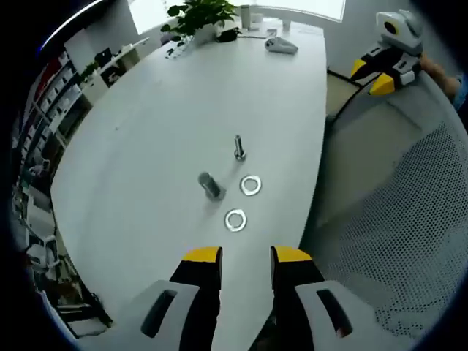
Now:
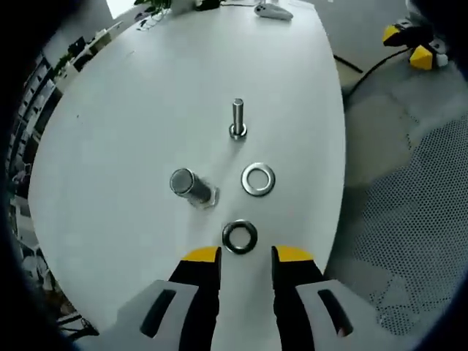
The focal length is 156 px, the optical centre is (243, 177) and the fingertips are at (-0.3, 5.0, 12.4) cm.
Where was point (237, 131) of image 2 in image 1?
[239, 154]
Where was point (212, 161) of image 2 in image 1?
[222, 172]
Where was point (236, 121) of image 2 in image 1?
[238, 148]
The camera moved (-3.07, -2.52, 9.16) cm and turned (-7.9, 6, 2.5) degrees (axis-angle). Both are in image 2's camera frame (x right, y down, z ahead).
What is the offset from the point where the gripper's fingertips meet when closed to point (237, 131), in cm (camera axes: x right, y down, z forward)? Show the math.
In image 1: (239, 154)
Lens distortion: small
With the camera's turn undone = (239, 154) rotated by (7.9, -6, -2.5) degrees = (221, 132)
Parallax in x = 221 - 237 = -16 px
Pixels from centre = 221 - 243 = -22 px
Depth = (focal length * move right - pixels from centre * move ahead) / parallax = (156 * (-3.07) - (-22) * 9.16) / (-16) = (-478.92 - (-201.52)) / (-16) = -277.4 / (-16) = 17.3 cm
Right of the camera = (x - centre x) * depth / focal length = (237 - 243) * 17.3 / 156 = -0.7 cm
Down from the camera = (y - centre y) * depth / focal length = (131 - 177) * 17.3 / 156 = -5.1 cm
From the fingertips = (right, down, depth) - fingertips = (-0.7, -5.1, 17.3) - (-0.3, 5.0, 12.4) = (-0.4, -10.1, 4.9) cm
Would closing now pinch that exact spot? no
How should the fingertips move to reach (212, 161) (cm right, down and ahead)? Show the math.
In image 1: (222, 172)
Lens distortion: too large to triangulate
Depth: about 17.4 cm
Right of the camera = (x - centre x) * depth / focal length = (212 - 243) * 17.4 / 156 = -3.5 cm
Down from the camera = (y - centre y) * depth / focal length = (161 - 177) * 17.4 / 156 = -1.8 cm
From the fingertips = (right, down, depth) - fingertips = (-3.5, -1.8, 17.4) - (-0.3, 5.0, 12.4) = (-3.2, -6.8, 5.0) cm
Would closing now pinch that exact spot? no
